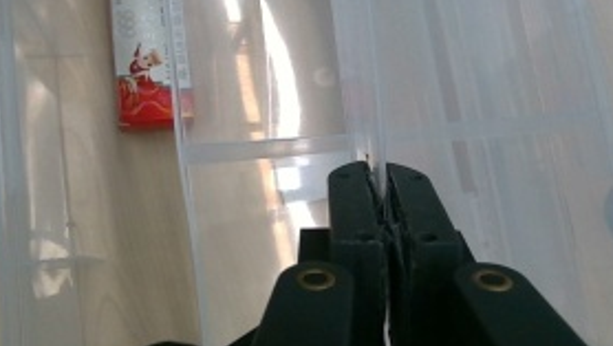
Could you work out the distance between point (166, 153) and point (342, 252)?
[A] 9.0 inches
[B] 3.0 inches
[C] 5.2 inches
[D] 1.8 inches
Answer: A
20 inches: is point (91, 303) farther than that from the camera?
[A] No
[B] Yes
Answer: A
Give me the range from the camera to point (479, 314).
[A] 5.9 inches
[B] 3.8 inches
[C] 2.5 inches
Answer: C
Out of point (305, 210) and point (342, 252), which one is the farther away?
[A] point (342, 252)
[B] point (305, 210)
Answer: B
